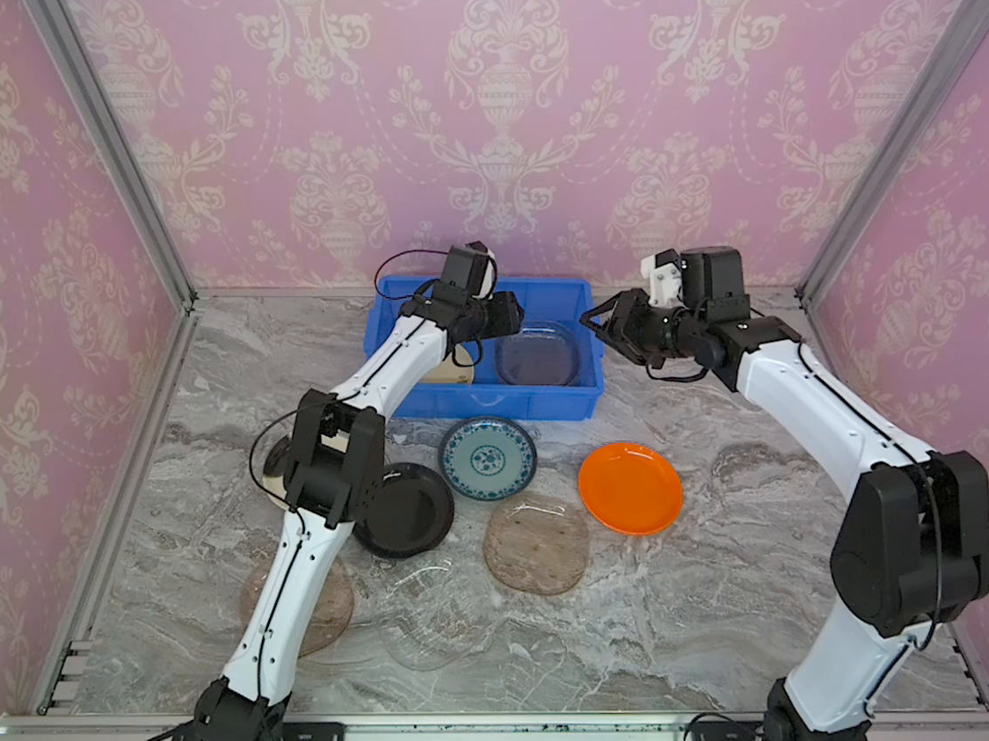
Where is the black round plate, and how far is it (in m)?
(385, 518), 0.937 m
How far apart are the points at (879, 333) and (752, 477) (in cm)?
34.7
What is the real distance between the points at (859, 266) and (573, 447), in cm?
60.8
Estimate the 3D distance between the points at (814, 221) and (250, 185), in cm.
97.9
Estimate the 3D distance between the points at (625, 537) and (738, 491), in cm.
19.5
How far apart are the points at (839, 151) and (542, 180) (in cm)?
47.0
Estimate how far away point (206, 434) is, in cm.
104.7
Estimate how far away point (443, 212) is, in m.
1.13
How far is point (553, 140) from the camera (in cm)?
102.4
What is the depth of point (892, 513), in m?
0.47
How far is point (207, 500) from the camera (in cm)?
97.1
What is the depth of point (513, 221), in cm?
114.7
